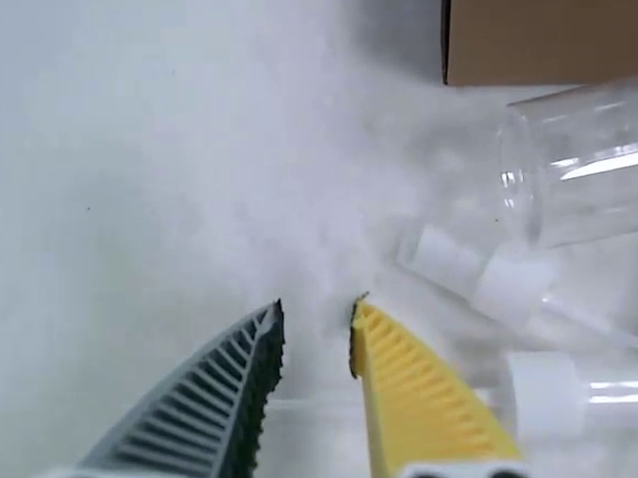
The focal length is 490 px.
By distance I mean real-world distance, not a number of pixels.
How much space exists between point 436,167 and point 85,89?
0.544ft

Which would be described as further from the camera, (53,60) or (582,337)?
(53,60)

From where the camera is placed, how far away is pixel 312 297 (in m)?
0.169

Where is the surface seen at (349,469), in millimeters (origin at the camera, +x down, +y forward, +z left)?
(71, 151, -9)

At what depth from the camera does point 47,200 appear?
21.2cm

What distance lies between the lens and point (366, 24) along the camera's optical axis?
200mm

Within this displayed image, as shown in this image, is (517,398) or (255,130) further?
(255,130)

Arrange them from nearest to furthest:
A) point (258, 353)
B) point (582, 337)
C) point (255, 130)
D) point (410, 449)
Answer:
point (410, 449) → point (258, 353) → point (582, 337) → point (255, 130)

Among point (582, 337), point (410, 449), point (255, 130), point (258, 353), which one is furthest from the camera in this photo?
point (255, 130)

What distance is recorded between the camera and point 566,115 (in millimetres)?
158

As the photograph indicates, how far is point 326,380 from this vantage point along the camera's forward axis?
16.0 centimetres

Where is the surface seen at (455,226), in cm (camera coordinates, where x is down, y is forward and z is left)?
(-0.4, 16.4, -4.6)

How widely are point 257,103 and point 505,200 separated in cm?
10.5

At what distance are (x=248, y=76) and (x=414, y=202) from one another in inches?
3.62

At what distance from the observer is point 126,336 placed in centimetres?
18.2

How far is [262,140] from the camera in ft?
0.639

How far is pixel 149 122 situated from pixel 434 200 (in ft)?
0.416

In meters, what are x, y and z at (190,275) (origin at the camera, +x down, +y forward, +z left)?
(0.014, 0.183, 0.048)

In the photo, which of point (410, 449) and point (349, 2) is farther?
point (349, 2)

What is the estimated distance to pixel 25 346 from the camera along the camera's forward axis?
19.2 centimetres

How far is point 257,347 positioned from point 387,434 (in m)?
0.037

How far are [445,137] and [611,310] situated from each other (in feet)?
0.252

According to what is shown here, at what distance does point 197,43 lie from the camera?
220mm
